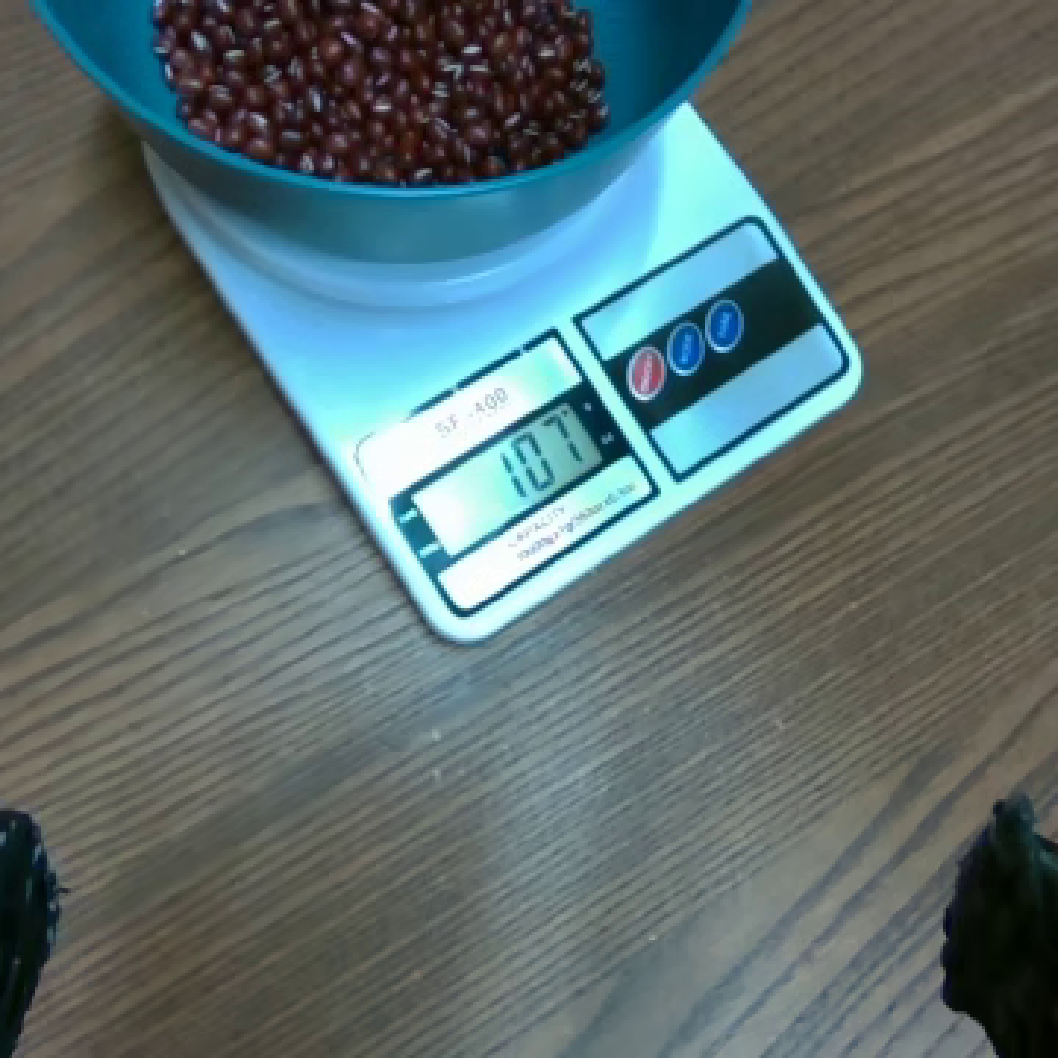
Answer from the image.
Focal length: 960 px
Toward the blue bowl near (404, 224), the display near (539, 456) must move in the image in this vertical direction: up.
Vertical direction in the photo, the blue bowl near (404, 224) to the white scale near (539, 386): down.
